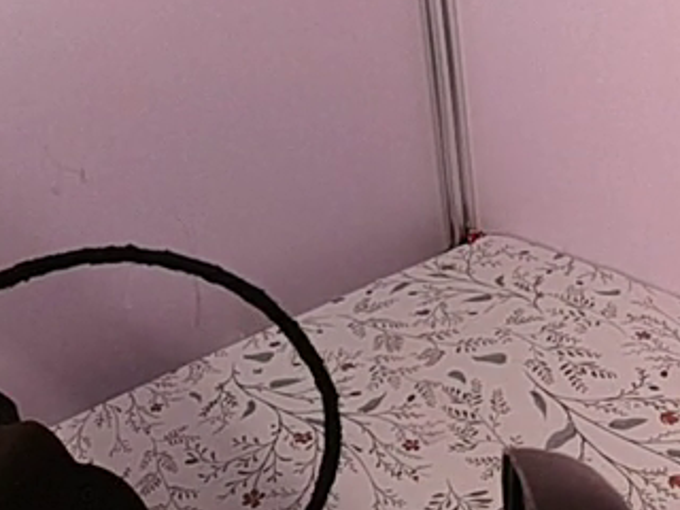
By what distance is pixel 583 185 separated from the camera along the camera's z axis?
751 millimetres

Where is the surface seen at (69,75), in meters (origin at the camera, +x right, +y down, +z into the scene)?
(-0.261, -0.176, 0.655)

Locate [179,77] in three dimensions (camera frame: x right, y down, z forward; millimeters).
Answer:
(-164, -182, 715)

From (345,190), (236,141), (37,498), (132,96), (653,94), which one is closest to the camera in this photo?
(37,498)

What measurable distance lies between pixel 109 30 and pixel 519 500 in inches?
26.43

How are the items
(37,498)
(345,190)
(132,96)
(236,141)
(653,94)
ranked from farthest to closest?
(345,190) → (236,141) → (132,96) → (653,94) → (37,498)

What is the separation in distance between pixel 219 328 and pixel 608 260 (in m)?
0.438

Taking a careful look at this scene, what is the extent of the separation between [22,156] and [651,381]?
1.980 feet

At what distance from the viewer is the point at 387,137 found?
86.5 centimetres

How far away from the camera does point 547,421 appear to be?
53.1 cm

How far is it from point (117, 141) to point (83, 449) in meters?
0.298

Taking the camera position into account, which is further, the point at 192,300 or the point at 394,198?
the point at 394,198

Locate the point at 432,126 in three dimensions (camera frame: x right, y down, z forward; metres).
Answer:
(0.113, -0.162, 0.897)

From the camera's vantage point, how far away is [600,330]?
0.641 meters

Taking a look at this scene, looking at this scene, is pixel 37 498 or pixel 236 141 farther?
pixel 236 141

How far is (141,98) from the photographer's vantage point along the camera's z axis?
0.701 metres

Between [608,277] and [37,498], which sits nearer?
[37,498]

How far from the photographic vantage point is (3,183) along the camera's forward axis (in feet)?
2.125

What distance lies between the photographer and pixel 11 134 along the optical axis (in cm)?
64.0

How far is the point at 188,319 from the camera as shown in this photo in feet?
2.583

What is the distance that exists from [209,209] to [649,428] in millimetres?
493

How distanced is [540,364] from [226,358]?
12.14 inches

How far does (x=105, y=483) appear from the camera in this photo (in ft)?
0.694
